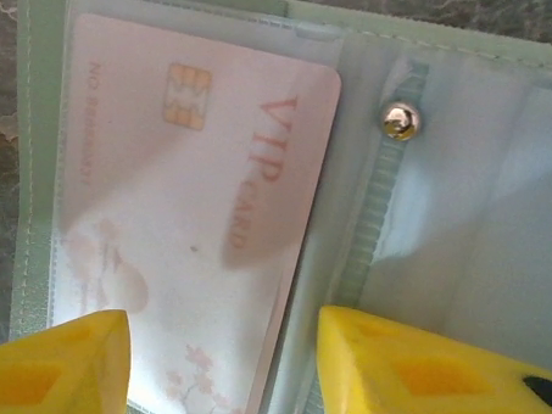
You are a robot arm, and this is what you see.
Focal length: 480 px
Prompt: Should the card holder @ (42,105) be moved right or left so that it lands in the horizontal middle of the photo?
Response: right

Prompt: Is the card holder @ (42,105) sitting left or right of the snap stud in the photo?
Response: left

Prompt: In camera terms, the target is the snap stud @ (400,119): what left/right, up/down and forward/back move should the pale pink credit card @ (202,202) make to get there?
Response: right 3.4 centimetres, up 1.6 centimetres, back 1.9 centimetres

Prompt: compared to the card holder @ (42,105), is the snap stud farther from or closer to the camera?
Response: closer

Prompt: Picture-wise, does getting the card holder @ (42,105) to the pale pink credit card require moving it down or up?
Response: down

